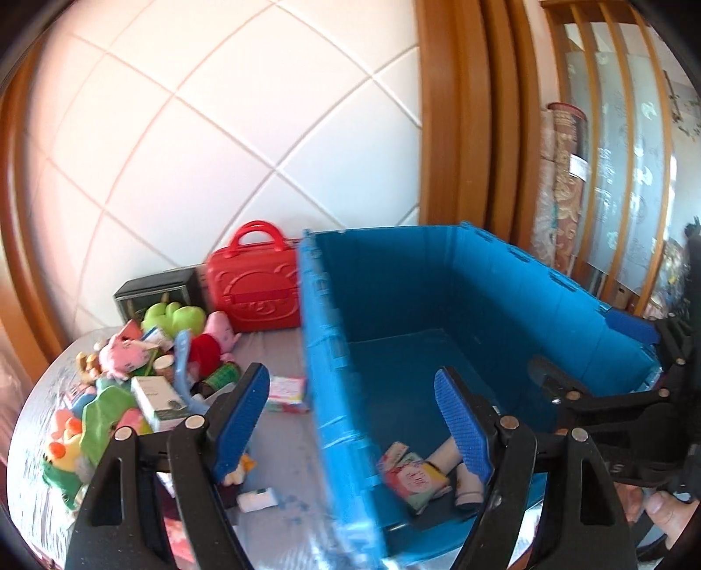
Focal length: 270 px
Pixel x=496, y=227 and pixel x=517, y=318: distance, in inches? ~18.7 inches
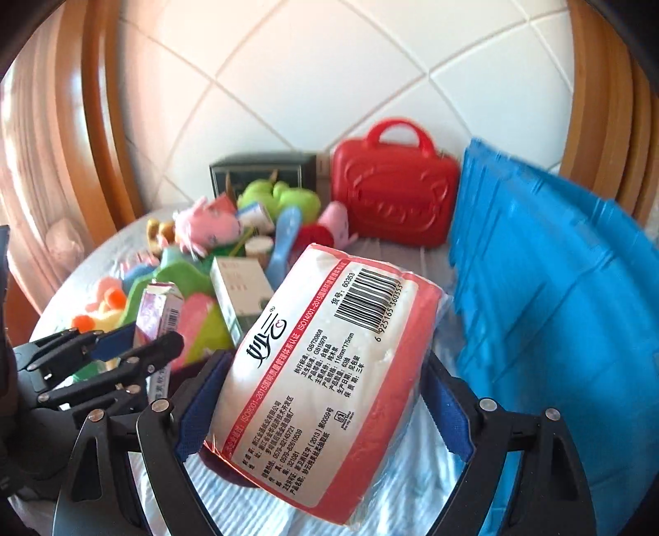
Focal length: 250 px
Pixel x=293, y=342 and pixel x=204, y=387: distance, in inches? ~1.5 inches
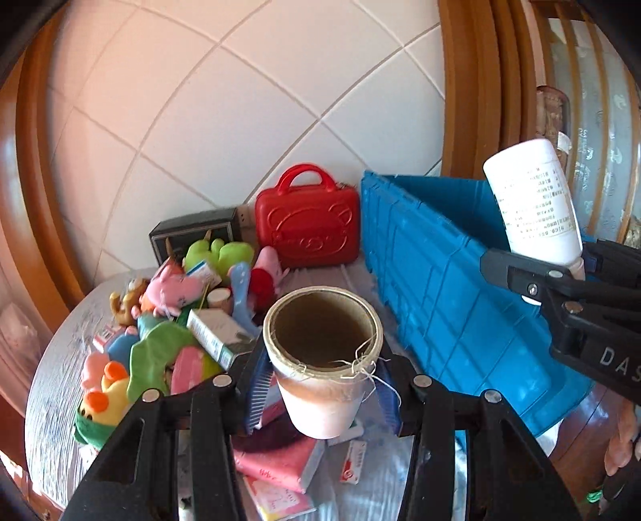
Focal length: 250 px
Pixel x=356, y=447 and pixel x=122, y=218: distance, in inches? ~37.1 inches
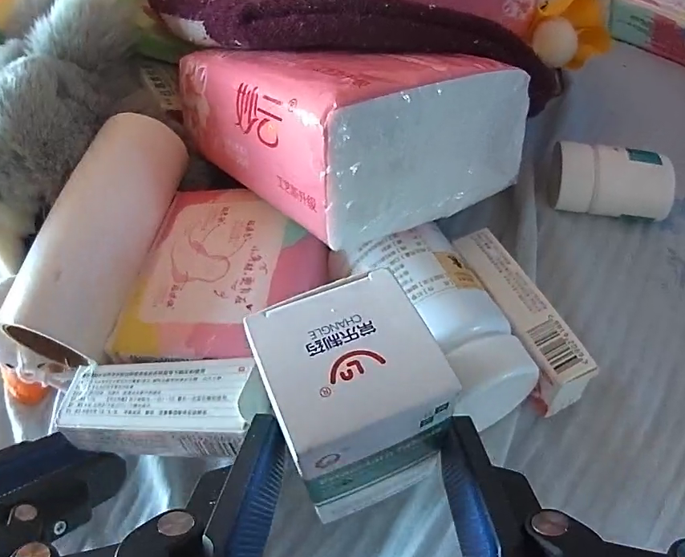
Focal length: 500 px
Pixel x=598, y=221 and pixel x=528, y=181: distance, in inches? ~1.6 inches
